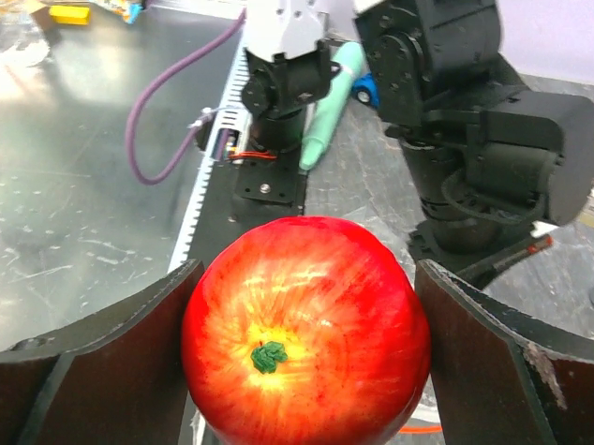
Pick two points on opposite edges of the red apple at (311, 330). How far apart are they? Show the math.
Actual size ≈ 6.7 cm
Opposite edges: (183, 330), (428, 330)
Size in the image = 428 − 183 = 245 px
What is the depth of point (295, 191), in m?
0.486
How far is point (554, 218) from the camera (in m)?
0.228
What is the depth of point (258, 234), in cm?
11.6
